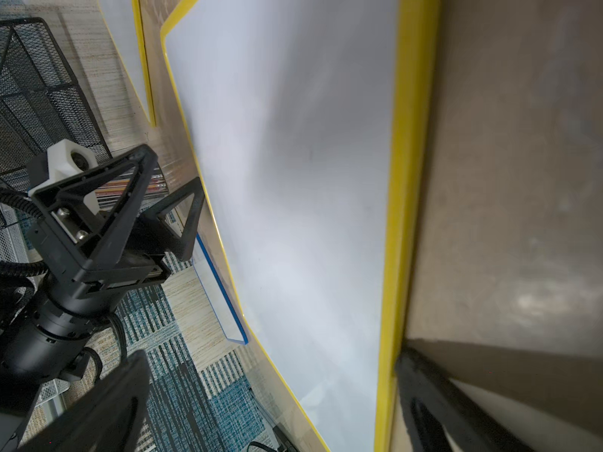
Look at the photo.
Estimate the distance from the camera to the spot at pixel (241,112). about 13.2cm
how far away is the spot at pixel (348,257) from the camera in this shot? about 10.7cm
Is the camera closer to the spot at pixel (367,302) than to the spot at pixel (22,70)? yes
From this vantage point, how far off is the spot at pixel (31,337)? about 17.8cm
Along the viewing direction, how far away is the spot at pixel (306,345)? about 18.4cm
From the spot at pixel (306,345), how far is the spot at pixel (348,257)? about 10.4cm
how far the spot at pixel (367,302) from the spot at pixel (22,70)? about 65.1cm
